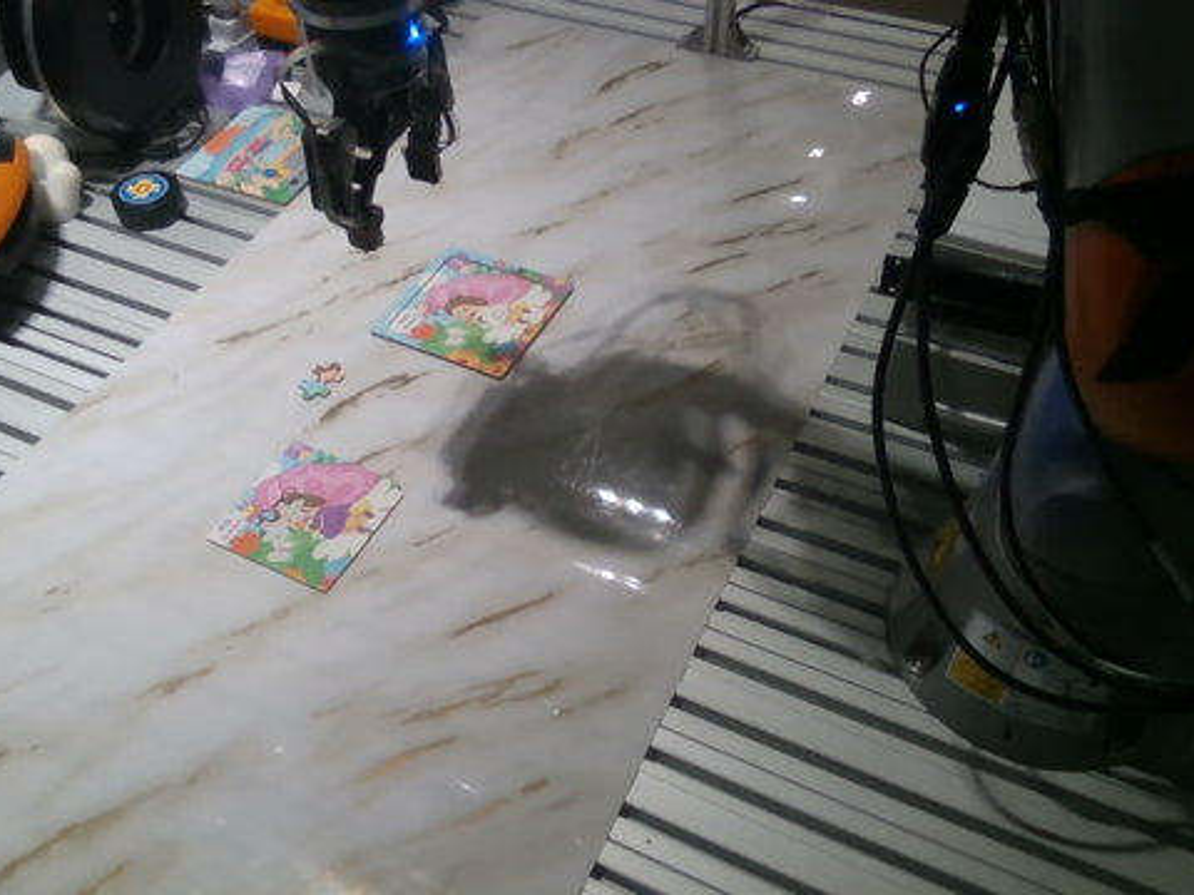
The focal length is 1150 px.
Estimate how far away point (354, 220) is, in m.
0.775
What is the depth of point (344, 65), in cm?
70.9
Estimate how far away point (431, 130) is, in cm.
82.3
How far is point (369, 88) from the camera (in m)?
0.718
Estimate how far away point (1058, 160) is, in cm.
50.2
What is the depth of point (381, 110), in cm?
74.8
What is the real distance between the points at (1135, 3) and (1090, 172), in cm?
6.8
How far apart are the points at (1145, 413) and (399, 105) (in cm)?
50.0
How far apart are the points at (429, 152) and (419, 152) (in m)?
0.009
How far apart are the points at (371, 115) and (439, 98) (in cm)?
9.1
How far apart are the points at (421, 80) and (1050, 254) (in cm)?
46.6
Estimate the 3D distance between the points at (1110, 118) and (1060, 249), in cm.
6.3
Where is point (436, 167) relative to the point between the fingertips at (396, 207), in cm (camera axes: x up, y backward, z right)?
3.2, -1.4, 2.8
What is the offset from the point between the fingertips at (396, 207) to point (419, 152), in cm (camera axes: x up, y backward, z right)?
4.3, -1.1, 1.5
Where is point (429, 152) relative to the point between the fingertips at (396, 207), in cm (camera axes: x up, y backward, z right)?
4.1, -0.7, 2.3
